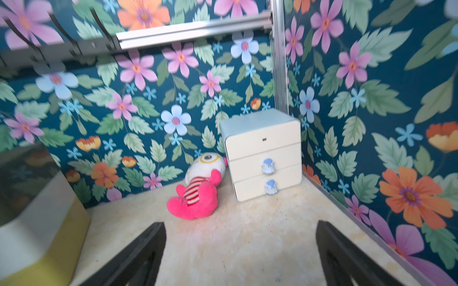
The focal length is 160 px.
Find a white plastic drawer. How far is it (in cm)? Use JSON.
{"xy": [245, 144], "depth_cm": 35.3}
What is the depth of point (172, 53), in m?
0.443
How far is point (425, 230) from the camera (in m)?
0.236
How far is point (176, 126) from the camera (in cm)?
51.1
